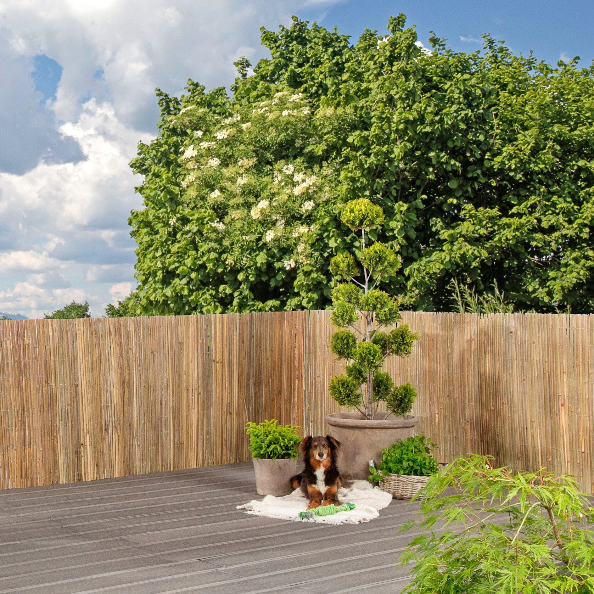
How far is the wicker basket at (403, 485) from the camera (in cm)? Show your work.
Endpoints: (378, 481), (425, 485)
Actual size ≈ 35.5 cm
Size in pixels = √((425 − 378)² + (485 − 481)²) = 47 px
Focal length ≈ 710 px
Depth = focal length × actual size ÷ size in pixels = 710 × 35.5 ÷ 47 = 536.3 cm
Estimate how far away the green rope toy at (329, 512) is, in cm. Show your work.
Endpoints: (298, 515), (355, 505)
Actual size ≈ 38.9 cm
Size in pixels = √((355 − 298)² + (515 − 505)²) = 58 px
Depth = focal length × actual size ÷ size in pixels = 710 × 38.9 ÷ 58 = 476.2 cm
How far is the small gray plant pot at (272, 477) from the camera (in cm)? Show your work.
Endpoints: (254, 472), (297, 472)
Actual size ≈ 32.7 cm
Size in pixels = 297 − 254 = 43 px
Depth = focal length × actual size ÷ size in pixels = 710 × 32.7 ÷ 43 = 539.9 cm
